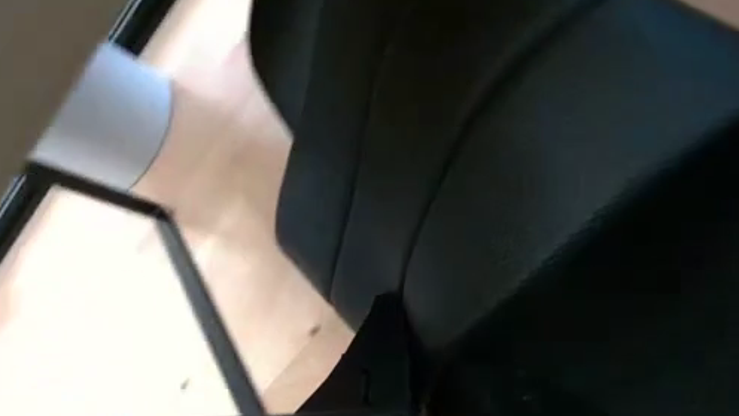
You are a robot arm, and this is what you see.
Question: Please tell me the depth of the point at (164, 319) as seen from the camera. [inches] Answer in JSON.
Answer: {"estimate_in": 9.7}

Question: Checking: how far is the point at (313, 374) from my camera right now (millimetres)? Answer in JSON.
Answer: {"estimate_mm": 184}

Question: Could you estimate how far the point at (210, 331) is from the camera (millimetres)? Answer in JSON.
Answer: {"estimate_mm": 224}

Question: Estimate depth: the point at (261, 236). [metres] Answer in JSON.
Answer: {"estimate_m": 0.224}

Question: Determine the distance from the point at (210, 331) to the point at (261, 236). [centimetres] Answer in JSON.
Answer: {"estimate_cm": 5.1}

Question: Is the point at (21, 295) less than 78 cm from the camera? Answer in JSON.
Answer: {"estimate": true}

